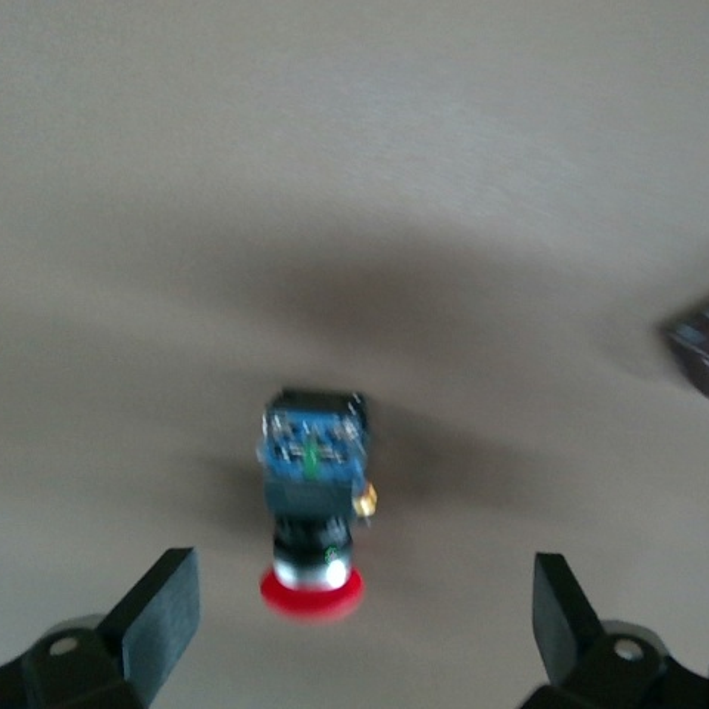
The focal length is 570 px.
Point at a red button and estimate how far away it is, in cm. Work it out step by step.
Location: (313, 603)
Endpoints: (262, 596), (362, 596)
Apparent size = 362 - 262 = 100 px
Actual size ≈ 3.7 cm
Distance from the camera = focal length * actual size / apparent size = 570 * 3.7 / 100 = 21.1 cm
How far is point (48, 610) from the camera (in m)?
0.243
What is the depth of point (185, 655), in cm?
24.8
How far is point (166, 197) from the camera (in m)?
0.203
